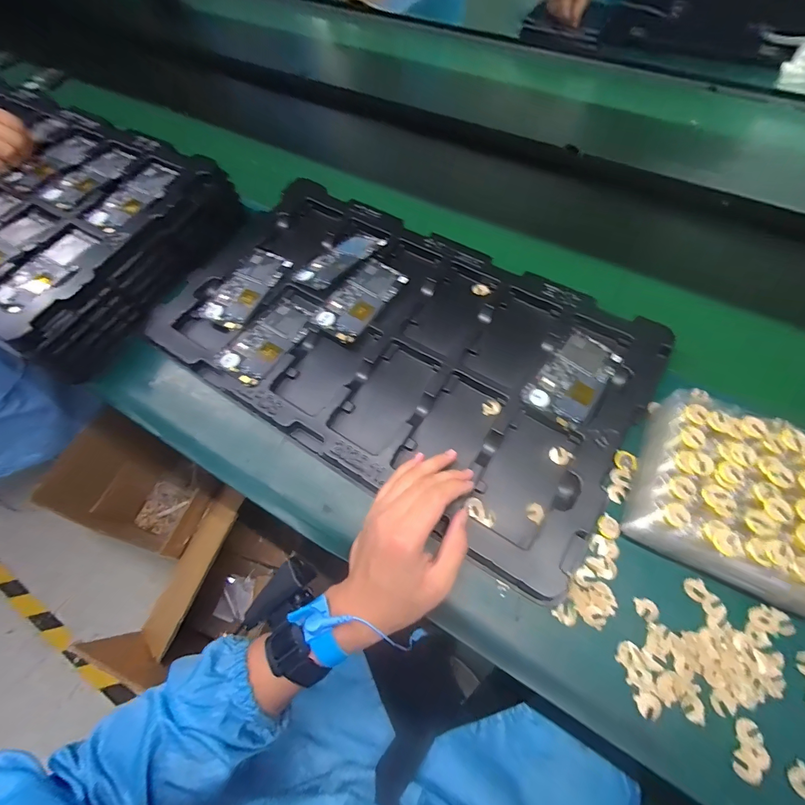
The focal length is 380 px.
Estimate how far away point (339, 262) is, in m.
0.497
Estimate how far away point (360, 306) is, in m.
0.475
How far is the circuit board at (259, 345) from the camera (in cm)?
46.3
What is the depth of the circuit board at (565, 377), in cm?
41.9
